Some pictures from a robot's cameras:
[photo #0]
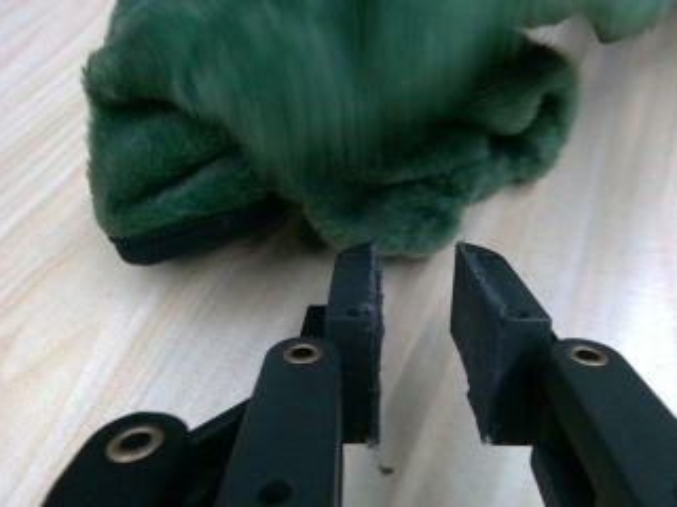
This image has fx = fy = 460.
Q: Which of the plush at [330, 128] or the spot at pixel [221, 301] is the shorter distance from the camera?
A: The plush at [330, 128]
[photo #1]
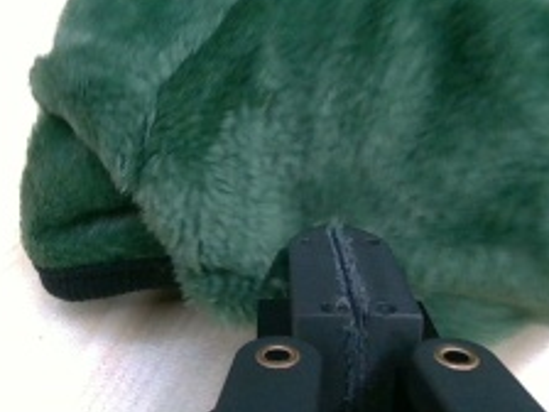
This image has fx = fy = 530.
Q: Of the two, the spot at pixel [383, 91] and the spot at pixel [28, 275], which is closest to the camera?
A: The spot at pixel [383, 91]
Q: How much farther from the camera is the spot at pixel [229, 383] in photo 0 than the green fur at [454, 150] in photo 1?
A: 0.027 metres
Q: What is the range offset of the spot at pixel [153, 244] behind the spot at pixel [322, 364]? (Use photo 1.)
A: 0.056 metres
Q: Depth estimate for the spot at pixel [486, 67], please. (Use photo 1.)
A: 0.102 metres
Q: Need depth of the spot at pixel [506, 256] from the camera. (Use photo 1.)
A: 0.106 metres
